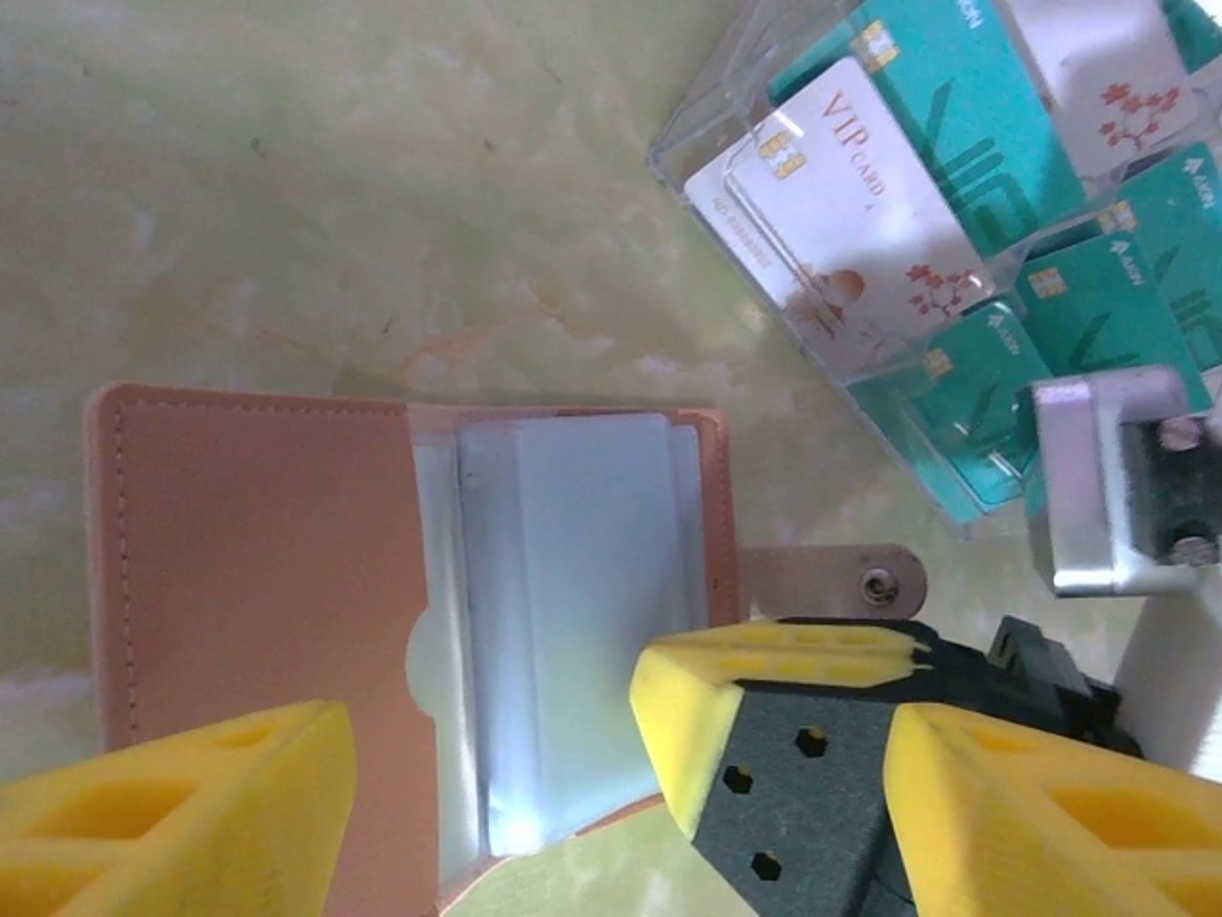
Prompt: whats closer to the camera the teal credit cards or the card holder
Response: card holder

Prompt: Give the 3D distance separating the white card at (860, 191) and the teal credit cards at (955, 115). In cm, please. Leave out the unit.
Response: 3.1

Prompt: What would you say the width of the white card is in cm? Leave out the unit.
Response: 5.4

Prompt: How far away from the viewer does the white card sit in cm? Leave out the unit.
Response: 20.9

